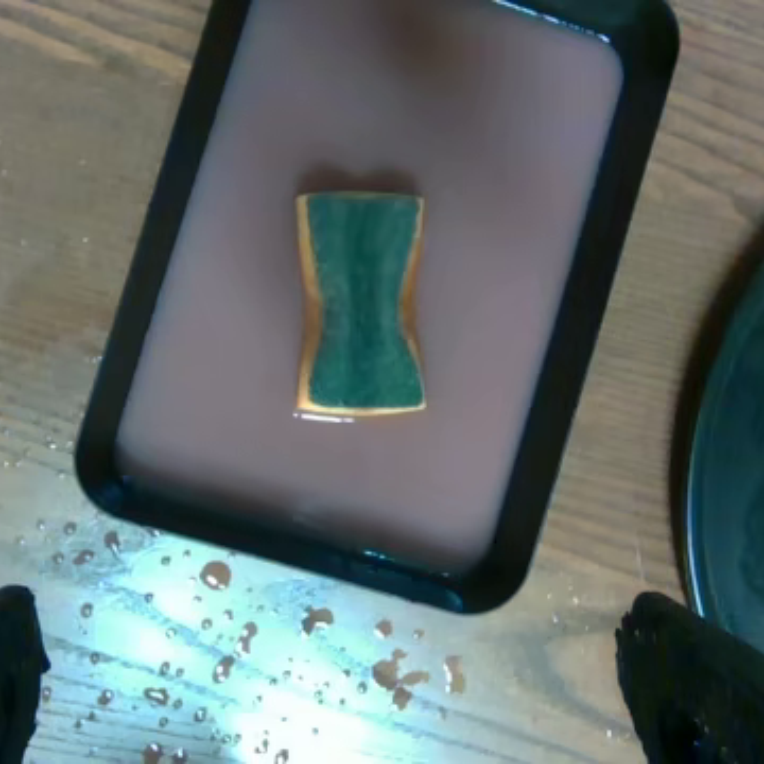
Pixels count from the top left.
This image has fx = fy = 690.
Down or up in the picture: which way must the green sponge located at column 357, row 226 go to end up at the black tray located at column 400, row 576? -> down
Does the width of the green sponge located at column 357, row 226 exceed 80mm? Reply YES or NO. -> NO
